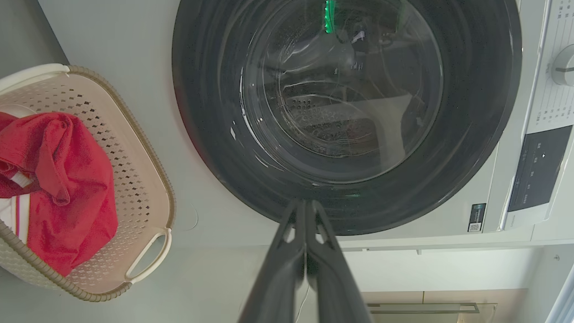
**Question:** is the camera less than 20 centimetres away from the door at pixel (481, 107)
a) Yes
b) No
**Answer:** b

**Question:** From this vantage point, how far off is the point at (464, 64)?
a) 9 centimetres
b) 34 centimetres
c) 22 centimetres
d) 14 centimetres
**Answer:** b

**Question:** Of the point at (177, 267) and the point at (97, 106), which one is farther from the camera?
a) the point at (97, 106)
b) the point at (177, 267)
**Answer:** b

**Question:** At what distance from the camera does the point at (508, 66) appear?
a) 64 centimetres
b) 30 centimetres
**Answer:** b

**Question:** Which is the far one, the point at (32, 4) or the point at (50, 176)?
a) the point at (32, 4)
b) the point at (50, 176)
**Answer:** a

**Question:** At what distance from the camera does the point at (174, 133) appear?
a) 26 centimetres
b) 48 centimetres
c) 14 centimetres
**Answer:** b

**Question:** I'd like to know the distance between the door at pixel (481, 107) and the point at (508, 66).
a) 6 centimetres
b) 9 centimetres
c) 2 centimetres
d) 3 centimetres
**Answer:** a

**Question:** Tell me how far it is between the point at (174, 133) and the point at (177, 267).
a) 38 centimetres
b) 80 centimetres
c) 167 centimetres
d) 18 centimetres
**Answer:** a

